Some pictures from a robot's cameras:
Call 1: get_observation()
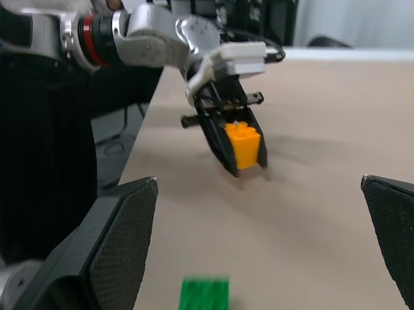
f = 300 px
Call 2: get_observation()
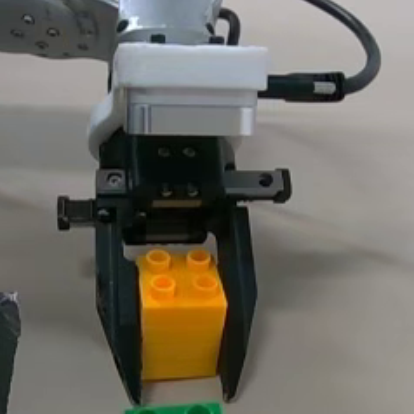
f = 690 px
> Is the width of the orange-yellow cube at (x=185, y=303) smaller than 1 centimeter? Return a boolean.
False
